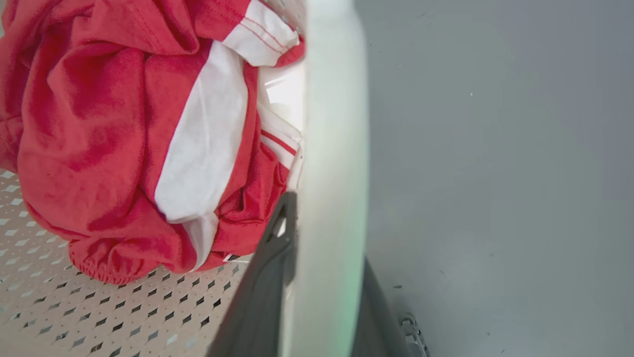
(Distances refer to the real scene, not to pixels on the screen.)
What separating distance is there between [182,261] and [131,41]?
0.452ft

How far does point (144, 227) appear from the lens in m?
0.17

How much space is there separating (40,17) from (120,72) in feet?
0.23

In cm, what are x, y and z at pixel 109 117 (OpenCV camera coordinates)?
(-12.0, -3.6, 15.8)

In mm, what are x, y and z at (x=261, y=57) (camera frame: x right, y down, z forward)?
(-35, -76, 179)

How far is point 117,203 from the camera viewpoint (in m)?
0.16

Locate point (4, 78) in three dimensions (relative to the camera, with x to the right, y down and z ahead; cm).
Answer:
(-20.3, -6.5, 16.8)

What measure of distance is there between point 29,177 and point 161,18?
0.13m

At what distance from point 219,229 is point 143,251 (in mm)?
49

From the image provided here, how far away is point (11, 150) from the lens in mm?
178

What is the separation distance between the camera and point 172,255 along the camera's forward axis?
177mm

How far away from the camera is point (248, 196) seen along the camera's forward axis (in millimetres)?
196

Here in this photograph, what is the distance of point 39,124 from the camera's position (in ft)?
0.53

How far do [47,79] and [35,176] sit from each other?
0.195 ft

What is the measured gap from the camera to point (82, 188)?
16.2 cm

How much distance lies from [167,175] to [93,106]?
5.6cm

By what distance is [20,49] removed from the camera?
0.17m

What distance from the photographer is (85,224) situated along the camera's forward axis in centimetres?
16.0
